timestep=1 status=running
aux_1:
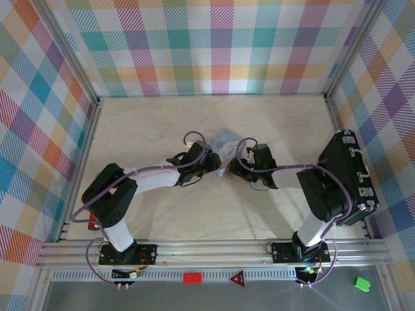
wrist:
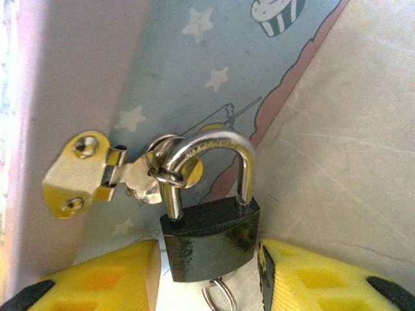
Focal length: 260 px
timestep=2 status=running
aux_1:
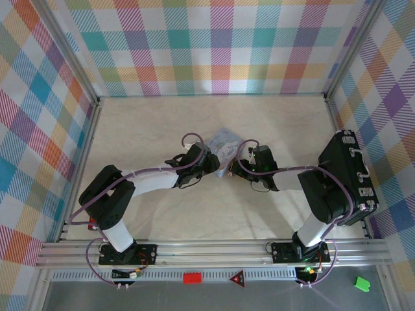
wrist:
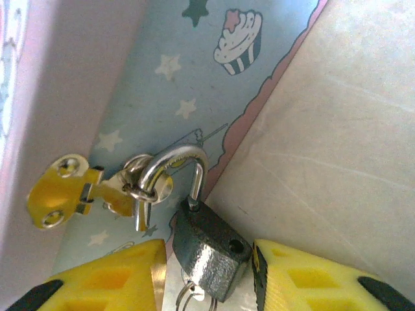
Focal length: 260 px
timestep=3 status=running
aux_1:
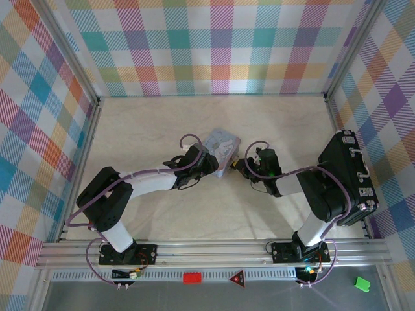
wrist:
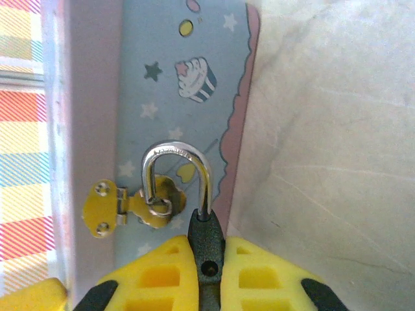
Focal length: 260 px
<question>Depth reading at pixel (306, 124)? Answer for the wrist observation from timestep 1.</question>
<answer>8.3 cm</answer>
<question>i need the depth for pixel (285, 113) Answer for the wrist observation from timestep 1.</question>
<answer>8.8 cm</answer>
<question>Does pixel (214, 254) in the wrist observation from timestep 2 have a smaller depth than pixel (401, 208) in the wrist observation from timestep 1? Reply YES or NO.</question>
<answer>NO</answer>
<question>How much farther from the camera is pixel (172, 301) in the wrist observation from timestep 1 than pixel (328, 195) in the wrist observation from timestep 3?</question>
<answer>5.2 cm</answer>
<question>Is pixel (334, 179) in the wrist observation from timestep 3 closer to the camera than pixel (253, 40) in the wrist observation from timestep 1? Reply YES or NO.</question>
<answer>NO</answer>
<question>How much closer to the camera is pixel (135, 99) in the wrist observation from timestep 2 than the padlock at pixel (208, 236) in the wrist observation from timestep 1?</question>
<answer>2.0 cm</answer>
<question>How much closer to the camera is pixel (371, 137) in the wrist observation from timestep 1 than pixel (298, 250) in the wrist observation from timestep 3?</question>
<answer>2.9 cm</answer>
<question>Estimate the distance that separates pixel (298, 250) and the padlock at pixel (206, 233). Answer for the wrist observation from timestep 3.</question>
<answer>4.0 cm</answer>
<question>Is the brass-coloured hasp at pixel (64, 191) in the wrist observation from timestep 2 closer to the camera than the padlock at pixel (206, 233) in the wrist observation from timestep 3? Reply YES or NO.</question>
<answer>YES</answer>
